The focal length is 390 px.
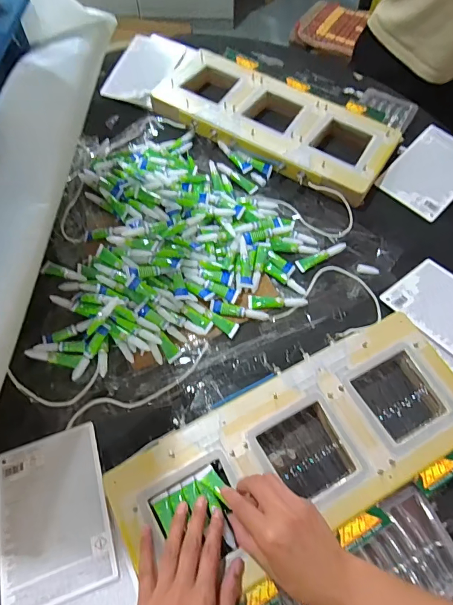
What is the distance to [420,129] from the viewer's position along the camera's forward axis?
71.1 cm

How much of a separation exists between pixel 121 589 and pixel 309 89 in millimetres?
802

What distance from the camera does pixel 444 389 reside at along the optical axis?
0.48 m

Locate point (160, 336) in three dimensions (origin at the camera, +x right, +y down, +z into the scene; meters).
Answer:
(-0.088, 0.045, 0.528)

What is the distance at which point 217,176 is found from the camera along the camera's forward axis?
0.66m

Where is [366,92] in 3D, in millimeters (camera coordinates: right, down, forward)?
(272, -406, 764)

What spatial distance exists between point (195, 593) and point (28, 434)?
27.2 cm

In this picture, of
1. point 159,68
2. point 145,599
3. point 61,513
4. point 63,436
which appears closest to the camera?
point 145,599

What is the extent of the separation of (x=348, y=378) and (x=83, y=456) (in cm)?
33.0

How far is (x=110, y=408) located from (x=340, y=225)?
44.2 cm

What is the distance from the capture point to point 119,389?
0.51 m

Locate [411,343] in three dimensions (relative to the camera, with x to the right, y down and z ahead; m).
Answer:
(0.238, 0.053, 0.508)

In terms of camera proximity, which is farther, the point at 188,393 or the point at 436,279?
the point at 436,279

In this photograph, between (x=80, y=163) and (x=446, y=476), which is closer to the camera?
(x=446, y=476)

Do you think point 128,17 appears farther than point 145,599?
Yes

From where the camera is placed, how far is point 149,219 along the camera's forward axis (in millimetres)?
608

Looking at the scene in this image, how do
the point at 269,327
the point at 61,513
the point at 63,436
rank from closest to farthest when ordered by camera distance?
the point at 61,513
the point at 63,436
the point at 269,327

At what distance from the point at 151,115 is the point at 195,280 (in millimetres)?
376

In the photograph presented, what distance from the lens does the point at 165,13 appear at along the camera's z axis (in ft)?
7.05

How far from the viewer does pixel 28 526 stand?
421 mm

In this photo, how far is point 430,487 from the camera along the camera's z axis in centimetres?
43.4

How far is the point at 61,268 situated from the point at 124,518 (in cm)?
34.5

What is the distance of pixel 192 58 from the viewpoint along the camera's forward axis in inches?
30.37
